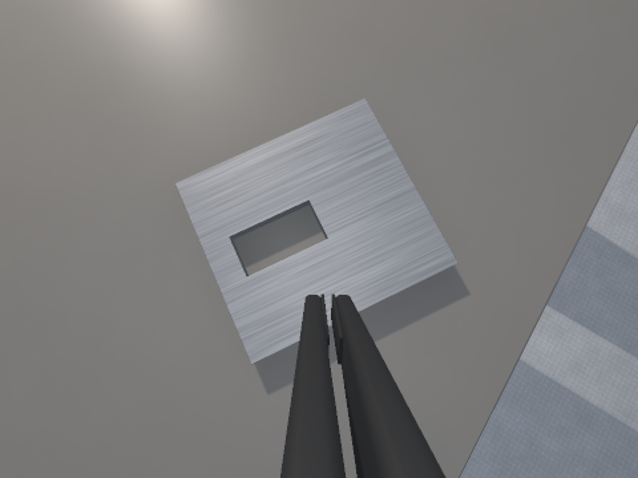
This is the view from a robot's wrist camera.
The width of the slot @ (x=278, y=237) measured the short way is 3 cm.
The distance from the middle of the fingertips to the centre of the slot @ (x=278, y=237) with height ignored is 5 cm.
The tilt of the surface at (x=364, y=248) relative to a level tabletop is 0°.
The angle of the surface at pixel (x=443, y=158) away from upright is 90°.
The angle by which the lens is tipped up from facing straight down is 10°.
